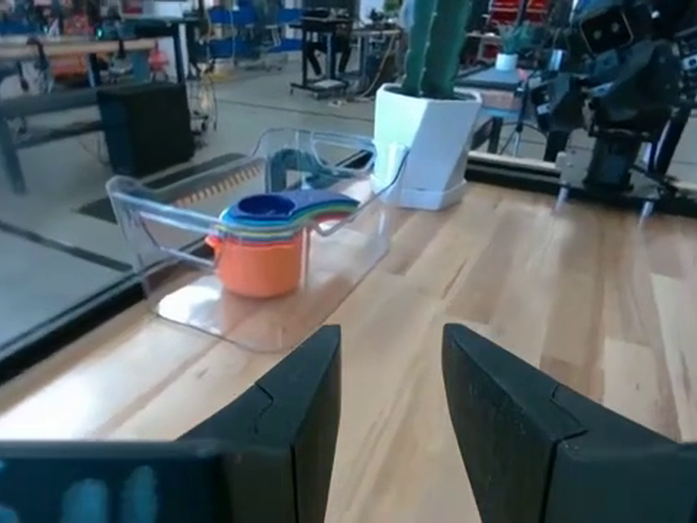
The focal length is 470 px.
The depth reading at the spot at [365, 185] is 0.7 m.
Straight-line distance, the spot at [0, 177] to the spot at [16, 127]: 0.4 m.
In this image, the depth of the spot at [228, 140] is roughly 3.9 m.
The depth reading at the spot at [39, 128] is 3.2 m.
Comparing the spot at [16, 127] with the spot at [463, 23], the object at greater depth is the spot at [16, 127].
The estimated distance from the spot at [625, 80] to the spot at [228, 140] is 3.8 m.
